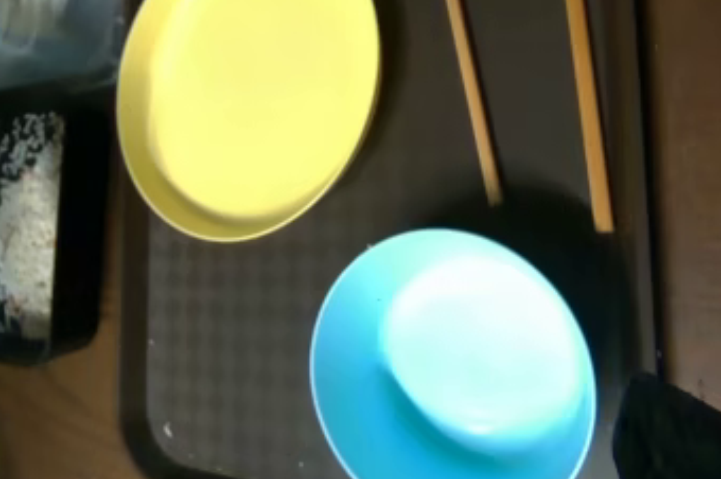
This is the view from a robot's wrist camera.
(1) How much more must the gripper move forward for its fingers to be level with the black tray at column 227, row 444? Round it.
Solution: About 22cm.
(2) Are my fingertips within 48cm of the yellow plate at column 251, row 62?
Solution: Yes.
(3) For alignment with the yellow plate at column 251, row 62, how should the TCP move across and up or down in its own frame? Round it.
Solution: 2cm left and 3cm down.
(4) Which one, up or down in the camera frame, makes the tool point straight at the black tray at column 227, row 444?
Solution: Down.
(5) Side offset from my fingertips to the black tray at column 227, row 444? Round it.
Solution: 3cm left.
